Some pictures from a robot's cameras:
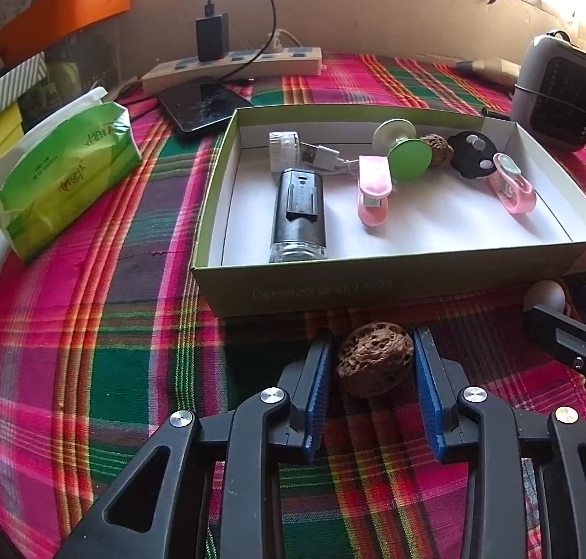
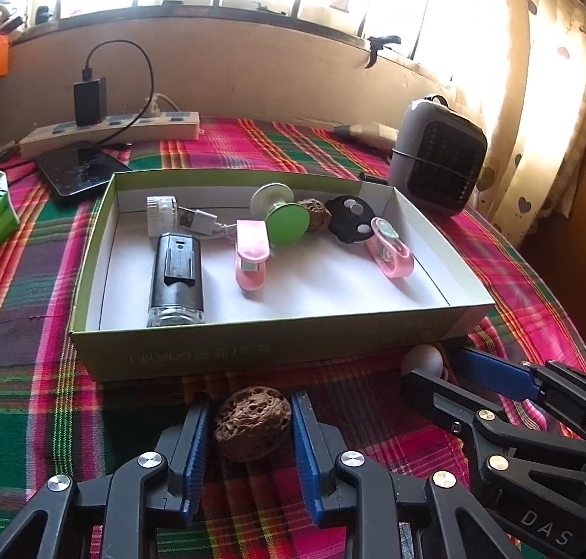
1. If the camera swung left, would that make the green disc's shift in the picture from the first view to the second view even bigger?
no
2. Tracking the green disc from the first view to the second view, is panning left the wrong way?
no
